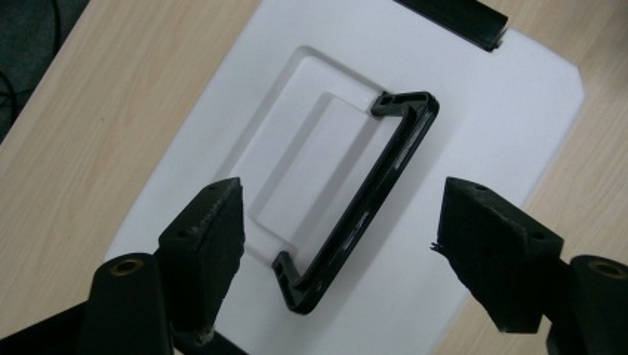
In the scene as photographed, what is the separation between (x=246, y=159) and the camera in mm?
178

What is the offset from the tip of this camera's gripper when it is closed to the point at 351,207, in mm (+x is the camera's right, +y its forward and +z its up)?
(7, 26, -6)

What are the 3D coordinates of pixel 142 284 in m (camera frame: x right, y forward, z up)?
(-0.032, 0.060, -0.020)

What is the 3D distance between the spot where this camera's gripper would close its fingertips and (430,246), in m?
0.073

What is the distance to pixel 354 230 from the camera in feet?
0.439

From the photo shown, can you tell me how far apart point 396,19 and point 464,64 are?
0.147ft

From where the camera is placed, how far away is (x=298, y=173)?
0.173m

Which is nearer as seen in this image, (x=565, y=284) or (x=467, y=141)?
(x=565, y=284)

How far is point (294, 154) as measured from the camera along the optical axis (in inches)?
6.89

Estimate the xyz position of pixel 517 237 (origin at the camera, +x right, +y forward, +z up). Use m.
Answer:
(0.045, 0.070, -0.013)

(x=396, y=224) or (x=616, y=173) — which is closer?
(x=396, y=224)

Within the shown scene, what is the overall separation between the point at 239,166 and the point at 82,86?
0.284 metres

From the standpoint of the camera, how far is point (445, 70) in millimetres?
171

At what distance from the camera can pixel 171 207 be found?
0.569 ft

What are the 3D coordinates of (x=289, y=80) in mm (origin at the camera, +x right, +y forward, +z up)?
(-14, 181, 55)

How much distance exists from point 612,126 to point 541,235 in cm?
31.5

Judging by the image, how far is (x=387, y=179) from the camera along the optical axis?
134 millimetres

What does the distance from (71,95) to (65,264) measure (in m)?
0.181

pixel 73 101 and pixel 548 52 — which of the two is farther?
pixel 73 101

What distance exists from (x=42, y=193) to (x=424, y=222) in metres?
0.394

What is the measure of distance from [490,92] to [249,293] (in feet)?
0.537

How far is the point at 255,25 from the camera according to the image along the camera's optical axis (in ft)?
0.606

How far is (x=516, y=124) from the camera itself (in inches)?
6.41

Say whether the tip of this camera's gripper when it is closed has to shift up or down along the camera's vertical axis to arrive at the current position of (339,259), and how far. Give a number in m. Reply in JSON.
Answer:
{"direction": "down", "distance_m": 0.027}

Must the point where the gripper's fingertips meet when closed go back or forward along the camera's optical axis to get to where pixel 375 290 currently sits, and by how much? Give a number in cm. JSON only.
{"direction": "forward", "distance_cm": 4.7}

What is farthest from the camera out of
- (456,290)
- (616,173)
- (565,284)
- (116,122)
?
(116,122)

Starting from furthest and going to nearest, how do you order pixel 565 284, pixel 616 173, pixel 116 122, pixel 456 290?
pixel 116 122, pixel 616 173, pixel 456 290, pixel 565 284
